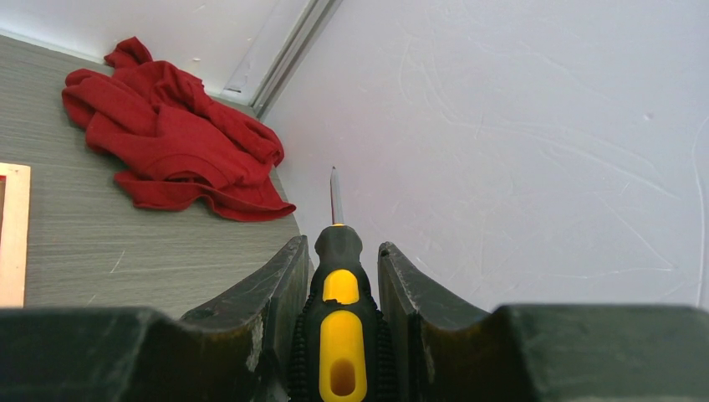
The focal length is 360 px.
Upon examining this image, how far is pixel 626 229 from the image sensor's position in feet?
0.945

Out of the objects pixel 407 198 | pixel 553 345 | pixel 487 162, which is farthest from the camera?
pixel 407 198

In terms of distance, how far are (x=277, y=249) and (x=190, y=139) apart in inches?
6.85

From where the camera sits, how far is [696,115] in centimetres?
26.4

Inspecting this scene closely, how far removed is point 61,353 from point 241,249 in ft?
1.404

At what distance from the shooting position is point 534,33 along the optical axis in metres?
0.349

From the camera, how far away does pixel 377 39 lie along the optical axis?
498mm

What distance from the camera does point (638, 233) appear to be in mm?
283

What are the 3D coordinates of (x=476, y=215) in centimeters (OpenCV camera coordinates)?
(13.3, 1.1, 37.7)

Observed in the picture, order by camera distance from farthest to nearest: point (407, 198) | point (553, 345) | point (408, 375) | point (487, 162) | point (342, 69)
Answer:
point (342, 69) → point (407, 198) → point (487, 162) → point (408, 375) → point (553, 345)

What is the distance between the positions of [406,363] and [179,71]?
0.503 metres

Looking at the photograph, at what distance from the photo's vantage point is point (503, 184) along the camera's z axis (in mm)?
361

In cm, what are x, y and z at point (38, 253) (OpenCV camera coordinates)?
(-26.9, 4.1, 30.8)

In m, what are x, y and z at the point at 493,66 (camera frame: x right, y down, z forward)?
(0.151, -0.146, 0.378)

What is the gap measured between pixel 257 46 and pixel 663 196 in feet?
1.897

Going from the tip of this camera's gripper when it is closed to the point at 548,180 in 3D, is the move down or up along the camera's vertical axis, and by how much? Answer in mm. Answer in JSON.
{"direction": "up", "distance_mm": 41}

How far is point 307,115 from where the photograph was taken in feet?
1.947

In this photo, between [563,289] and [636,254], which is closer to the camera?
[636,254]

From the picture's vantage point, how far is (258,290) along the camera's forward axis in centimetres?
9.3

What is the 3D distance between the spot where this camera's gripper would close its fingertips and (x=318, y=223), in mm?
386

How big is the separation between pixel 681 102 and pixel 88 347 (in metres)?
0.374

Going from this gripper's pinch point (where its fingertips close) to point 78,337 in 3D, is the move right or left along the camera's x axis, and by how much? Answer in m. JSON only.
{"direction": "left", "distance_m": 0.022}

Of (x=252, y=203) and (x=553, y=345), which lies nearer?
(x=553, y=345)

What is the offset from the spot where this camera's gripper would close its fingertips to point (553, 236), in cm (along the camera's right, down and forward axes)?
(18.7, 1.0, 17.6)

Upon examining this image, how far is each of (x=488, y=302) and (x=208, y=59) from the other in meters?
0.549

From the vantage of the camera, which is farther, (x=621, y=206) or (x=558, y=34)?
(x=558, y=34)

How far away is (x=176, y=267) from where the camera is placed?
37.8 cm
